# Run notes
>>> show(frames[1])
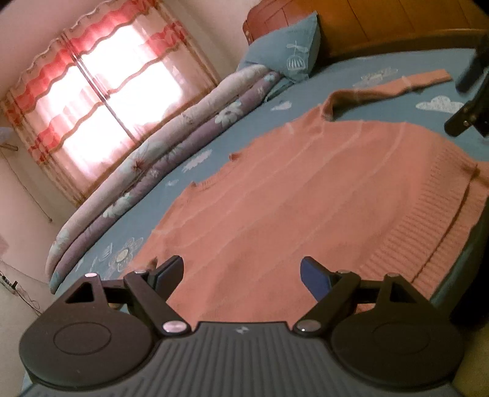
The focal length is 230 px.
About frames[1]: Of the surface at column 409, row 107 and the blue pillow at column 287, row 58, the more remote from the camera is the blue pillow at column 287, row 58.
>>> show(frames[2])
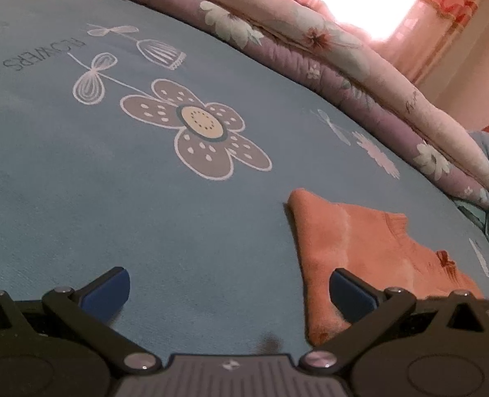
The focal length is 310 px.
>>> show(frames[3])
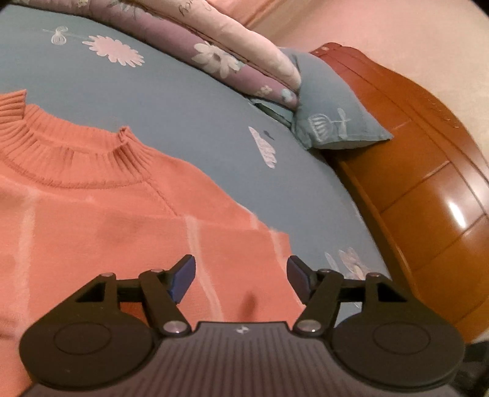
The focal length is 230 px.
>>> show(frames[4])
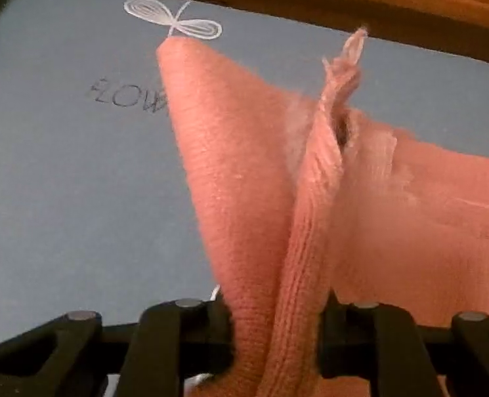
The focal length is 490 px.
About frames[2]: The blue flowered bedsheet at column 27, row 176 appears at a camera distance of 16.3 centimetres.
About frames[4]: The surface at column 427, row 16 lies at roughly 40.4 centimetres from the camera.
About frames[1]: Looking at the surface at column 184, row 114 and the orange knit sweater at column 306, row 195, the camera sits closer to the orange knit sweater at column 306, row 195.
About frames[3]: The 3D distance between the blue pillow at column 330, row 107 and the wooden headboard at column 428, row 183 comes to 46.8 centimetres.
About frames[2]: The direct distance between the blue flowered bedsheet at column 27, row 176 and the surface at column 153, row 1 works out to 70.2 centimetres.
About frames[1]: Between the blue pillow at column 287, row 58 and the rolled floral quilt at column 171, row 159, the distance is 76.4 centimetres.
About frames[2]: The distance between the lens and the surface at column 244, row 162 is 31.7 centimetres.
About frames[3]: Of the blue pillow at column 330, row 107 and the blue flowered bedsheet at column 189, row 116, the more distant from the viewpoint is the blue pillow.
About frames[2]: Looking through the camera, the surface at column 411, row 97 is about 75.2 centimetres away.
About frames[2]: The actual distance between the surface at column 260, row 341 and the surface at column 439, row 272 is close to 35.6 centimetres.
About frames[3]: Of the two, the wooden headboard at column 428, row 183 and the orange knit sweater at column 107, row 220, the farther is the wooden headboard.
